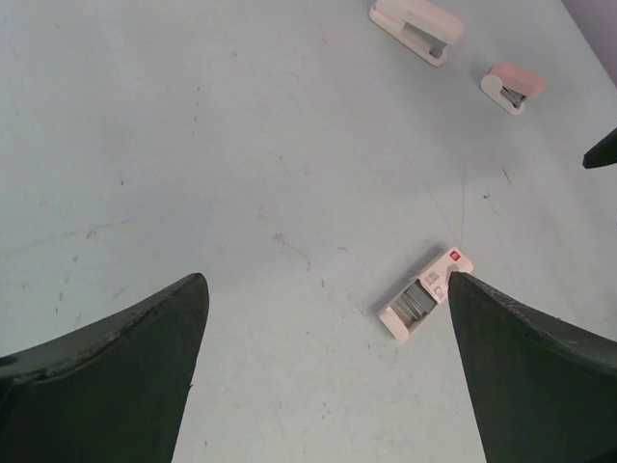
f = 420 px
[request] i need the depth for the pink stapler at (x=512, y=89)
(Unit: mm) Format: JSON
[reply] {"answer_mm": 482}
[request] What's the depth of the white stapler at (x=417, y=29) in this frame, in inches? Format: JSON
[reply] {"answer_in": 18.4}
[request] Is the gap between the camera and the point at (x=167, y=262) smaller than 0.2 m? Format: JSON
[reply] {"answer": false}
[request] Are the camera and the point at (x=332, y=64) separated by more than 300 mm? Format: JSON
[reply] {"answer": true}
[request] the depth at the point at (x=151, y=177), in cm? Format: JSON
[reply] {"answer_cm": 33.0}
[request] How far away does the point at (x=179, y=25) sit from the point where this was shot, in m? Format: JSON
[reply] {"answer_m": 0.392}
